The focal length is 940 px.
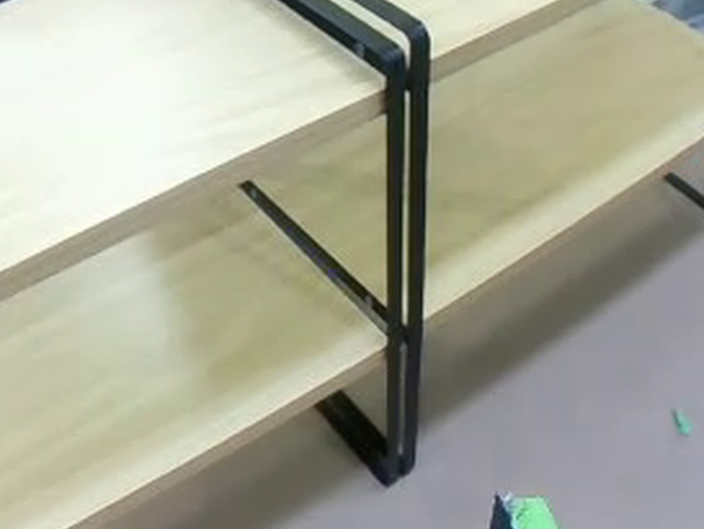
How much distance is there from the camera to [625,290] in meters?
0.77

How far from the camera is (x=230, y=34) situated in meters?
0.44

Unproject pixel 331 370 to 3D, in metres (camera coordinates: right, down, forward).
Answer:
(-0.011, 0.059, 0.526)

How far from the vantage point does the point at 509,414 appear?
69.1 cm

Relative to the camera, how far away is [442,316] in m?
0.56

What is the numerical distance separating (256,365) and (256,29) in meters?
0.19

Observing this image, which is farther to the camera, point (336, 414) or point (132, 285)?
point (336, 414)

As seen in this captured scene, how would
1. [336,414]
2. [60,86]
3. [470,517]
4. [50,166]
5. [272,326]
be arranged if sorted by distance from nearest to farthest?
[50,166] → [60,86] → [272,326] → [470,517] → [336,414]

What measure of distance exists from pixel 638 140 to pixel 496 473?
0.26 m

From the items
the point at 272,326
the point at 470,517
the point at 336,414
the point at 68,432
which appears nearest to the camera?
the point at 68,432

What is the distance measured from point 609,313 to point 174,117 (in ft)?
1.55

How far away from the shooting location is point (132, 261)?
595mm

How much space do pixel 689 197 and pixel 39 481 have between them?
25.04 inches

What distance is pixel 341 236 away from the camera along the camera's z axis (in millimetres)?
600

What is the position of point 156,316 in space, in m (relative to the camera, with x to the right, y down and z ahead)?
(-0.118, 0.031, 0.559)

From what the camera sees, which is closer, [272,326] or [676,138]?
[272,326]

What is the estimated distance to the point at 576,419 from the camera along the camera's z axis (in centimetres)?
68.7

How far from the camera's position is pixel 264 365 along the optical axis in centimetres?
53.2

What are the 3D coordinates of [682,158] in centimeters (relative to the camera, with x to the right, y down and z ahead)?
(24.1, -7.6, 65.0)

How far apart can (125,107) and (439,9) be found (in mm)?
161

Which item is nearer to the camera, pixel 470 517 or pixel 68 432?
pixel 68 432

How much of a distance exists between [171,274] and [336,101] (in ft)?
0.74

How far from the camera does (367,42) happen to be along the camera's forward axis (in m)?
0.41
